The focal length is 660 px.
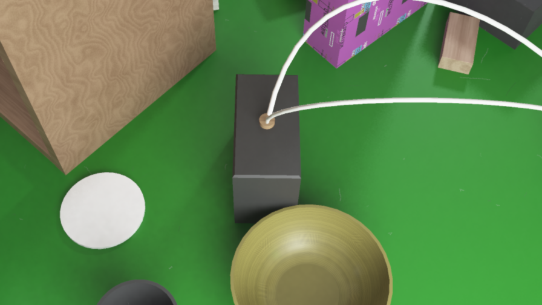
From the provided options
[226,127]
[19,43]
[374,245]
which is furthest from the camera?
[226,127]

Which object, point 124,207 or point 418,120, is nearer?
point 124,207

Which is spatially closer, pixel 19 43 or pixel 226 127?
pixel 19 43

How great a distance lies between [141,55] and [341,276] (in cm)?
30.8

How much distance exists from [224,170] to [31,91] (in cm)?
22.2

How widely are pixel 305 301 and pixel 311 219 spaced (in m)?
0.08

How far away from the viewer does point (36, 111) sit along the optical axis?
0.61m

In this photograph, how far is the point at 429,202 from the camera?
2.325 feet

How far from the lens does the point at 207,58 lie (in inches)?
31.66

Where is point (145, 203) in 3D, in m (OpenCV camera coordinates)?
(-0.133, 0.054, 0.700)

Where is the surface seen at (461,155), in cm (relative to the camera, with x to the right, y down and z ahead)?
(21.4, 0.3, 74.1)

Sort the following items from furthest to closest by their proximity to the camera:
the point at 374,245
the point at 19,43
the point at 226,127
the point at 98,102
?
1. the point at 226,127
2. the point at 98,102
3. the point at 374,245
4. the point at 19,43

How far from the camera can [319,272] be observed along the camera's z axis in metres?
0.66

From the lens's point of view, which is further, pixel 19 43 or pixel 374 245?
pixel 374 245

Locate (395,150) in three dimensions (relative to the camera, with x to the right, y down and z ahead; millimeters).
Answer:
(140, -2, 741)

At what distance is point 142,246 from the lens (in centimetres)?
67.4

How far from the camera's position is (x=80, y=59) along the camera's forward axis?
2.032ft

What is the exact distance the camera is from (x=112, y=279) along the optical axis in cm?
65.4

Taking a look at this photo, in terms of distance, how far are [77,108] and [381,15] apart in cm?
36.9

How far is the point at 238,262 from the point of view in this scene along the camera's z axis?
0.62m

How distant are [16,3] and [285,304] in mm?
362

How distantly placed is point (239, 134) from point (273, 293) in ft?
0.52

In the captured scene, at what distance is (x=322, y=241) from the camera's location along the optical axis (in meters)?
0.67
